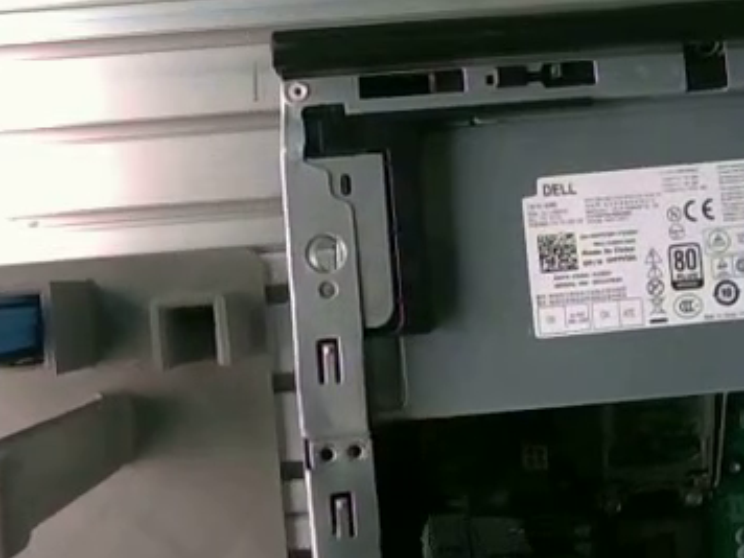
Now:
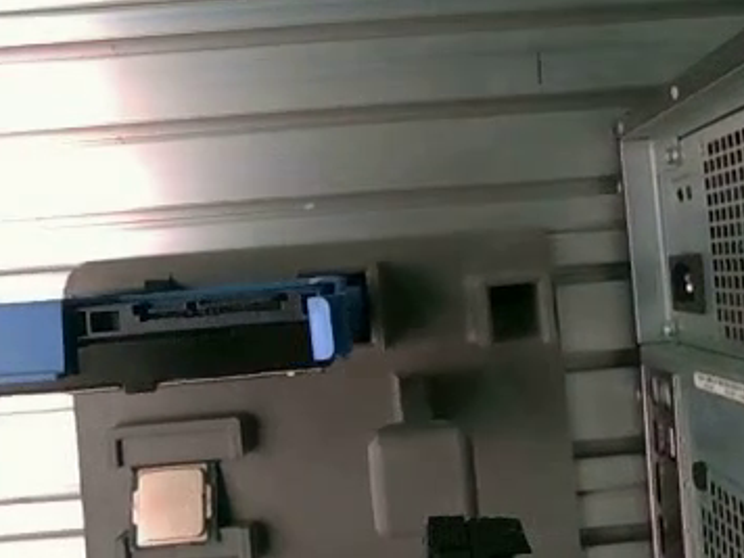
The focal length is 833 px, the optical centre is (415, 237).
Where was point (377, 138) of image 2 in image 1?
[92, 157]
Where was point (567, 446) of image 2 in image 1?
[275, 466]
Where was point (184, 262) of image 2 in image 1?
out of view
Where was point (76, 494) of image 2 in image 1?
out of view
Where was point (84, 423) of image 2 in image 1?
out of view
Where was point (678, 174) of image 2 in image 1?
hidden
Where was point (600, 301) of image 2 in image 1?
hidden
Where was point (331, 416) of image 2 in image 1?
hidden
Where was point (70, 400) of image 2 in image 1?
out of view
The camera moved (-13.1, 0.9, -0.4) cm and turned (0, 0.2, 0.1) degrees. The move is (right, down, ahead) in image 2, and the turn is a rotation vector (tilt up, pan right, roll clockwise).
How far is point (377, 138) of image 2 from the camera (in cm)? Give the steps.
Same point in image 1: (92, 157)
Lens distortion: small
Without the rotation = (92, 157) rotated by (0, -0.2, -0.1) degrees = (89, 157)
Parallax in x = 89 - 377 = -288 px
Pixels from centre = 89 - 415 = -326 px
Depth = (focal length * move right - pixels from centre * move ahead) / parallax = (833 * (-13.1) - (-326) * (-0.4)) / (-288) = (-10912.3 - 130.4) / (-288) = -11042.7 / (-288) = 38.3 cm
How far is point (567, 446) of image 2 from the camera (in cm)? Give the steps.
Same point in image 1: (275, 466)
Lens distortion: small
Without the rotation = (275, 466) rotated by (0, -0.2, -0.1) degrees = (272, 466)
Parallax in x = 272 - 567 = -295 px
Pixels from centre = 272 - 415 = -143 px
Depth = (focal length * move right - pixels from centre * move ahead) / parallax = (833 * (-13.1) - (-143) * (-0.4)) / (-295) = (-10912.3 - 57.2) / (-295) = -10969.5 / (-295) = 37.2 cm
